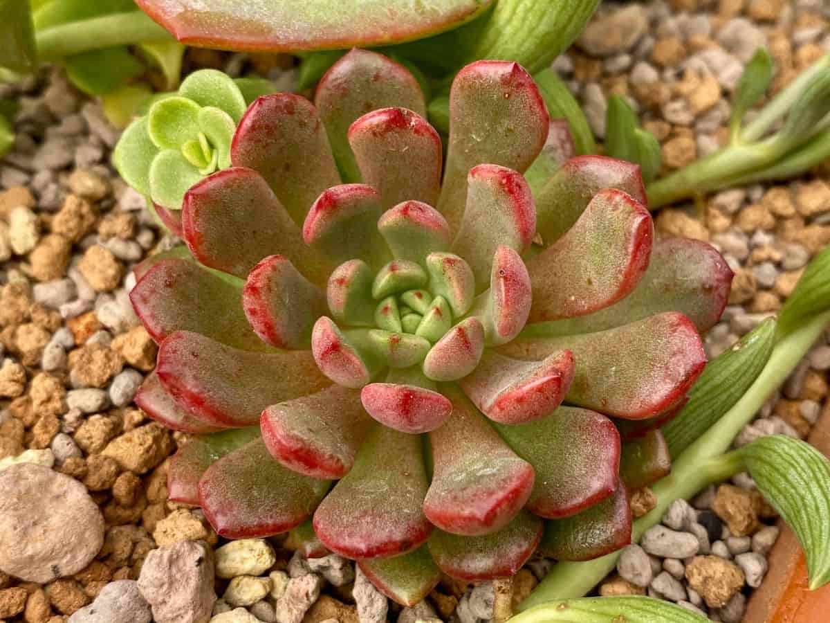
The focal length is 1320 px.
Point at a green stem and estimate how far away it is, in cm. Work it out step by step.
Location: (98, 34)
Opposite edges: (37, 42), (159, 25)
Apparent size = √((159 - 37)² + (42 - 25)²) = 123 px
Actual size ≈ 1.9 cm
Depth = focal length × actual size / apparent size = 1320 × 1.9 / 123 = 20.4 cm
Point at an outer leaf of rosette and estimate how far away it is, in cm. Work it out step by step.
Location: (632, 363)
Opposite edges: (499, 351), (704, 365)
Apparent size = √((704 - 499)² + (365 - 351)²) = 205 px
Actual size ≈ 2.6 cm
Depth = focal length × actual size / apparent size = 1320 × 2.6 / 205 = 16.7 cm
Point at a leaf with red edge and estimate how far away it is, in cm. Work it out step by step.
Location: (661, 291)
Opposite edges: (527, 333), (727, 266)
Apparent size = √((727 - 527)² + (333 - 266)²) = 211 px
Actual size ≈ 2.9 cm
Depth = focal length × actual size / apparent size = 1320 × 2.9 / 211 = 18.1 cm
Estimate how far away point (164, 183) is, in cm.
18.7
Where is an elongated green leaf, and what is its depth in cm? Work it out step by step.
Location: (721, 386)
Opposite edges: (669, 453), (773, 320)
Apparent size = √((773 - 669)² + (453 - 320)²) = 169 px
Actual size ≈ 2.3 cm
Depth = focal length × actual size / apparent size = 1320 × 2.3 / 169 = 18.0 cm
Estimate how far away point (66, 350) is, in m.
0.199
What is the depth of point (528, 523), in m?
0.169
